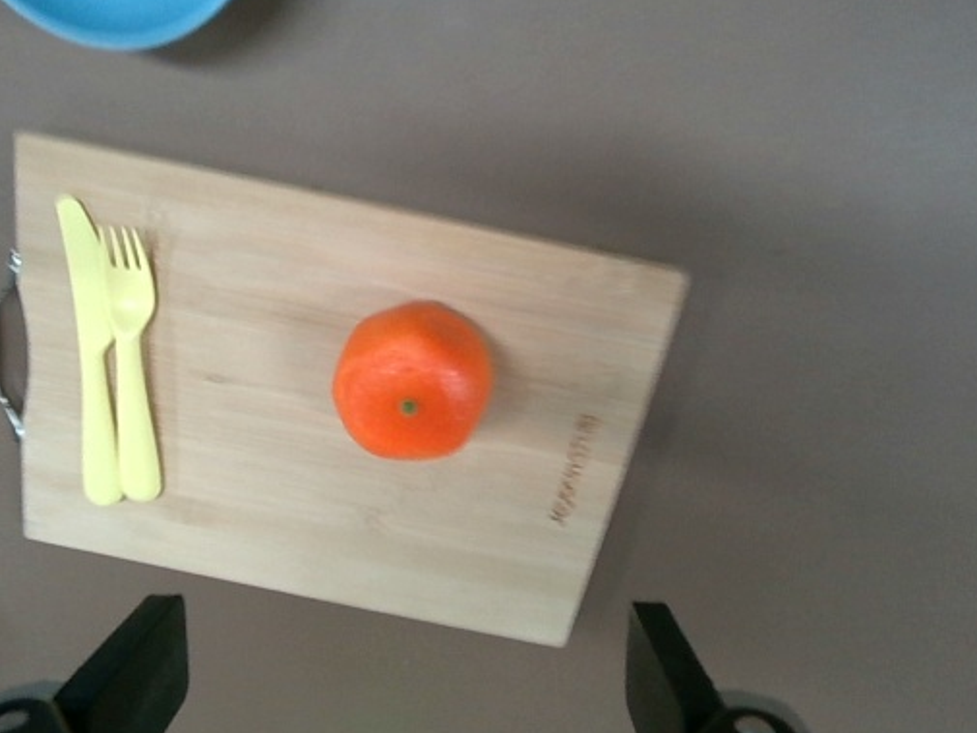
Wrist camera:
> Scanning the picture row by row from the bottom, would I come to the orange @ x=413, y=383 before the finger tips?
No.
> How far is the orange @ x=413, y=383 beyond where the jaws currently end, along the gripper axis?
Something like 17.1 centimeters.
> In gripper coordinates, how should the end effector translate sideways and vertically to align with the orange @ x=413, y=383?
It's 0.8 centimeters to the left and 3.6 centimeters up in the gripper's frame.
